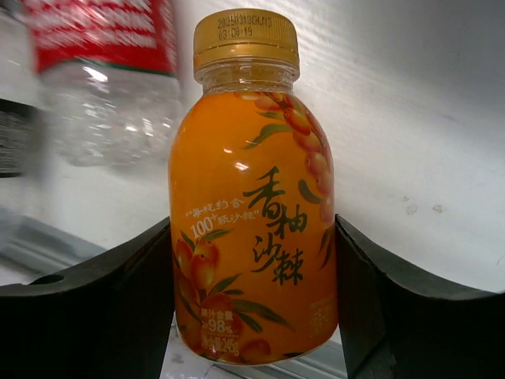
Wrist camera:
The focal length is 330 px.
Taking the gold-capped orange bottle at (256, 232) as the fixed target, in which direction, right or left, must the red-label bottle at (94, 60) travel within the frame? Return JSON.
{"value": "right"}

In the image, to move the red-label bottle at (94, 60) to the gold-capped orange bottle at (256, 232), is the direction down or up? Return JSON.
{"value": "down"}

